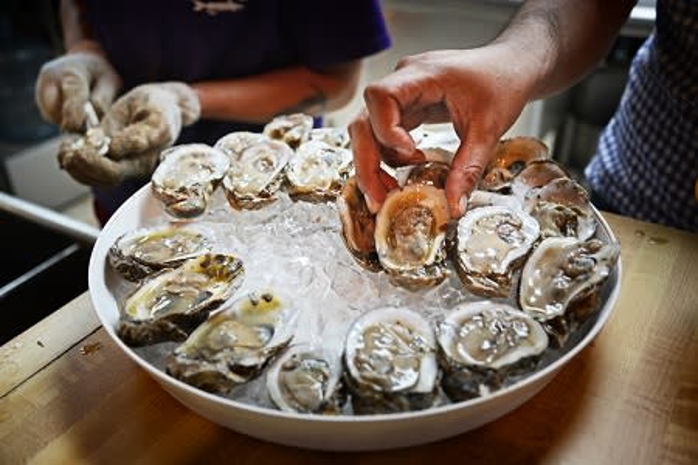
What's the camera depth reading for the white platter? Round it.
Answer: ~66 cm.
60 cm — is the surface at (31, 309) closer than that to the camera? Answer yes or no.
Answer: No.
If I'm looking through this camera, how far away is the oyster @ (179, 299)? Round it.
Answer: ~78 cm.
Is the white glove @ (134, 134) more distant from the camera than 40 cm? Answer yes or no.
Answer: Yes.
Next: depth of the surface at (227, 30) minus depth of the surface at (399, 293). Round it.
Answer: ~37 cm.
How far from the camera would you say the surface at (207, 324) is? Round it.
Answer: ~75 cm.
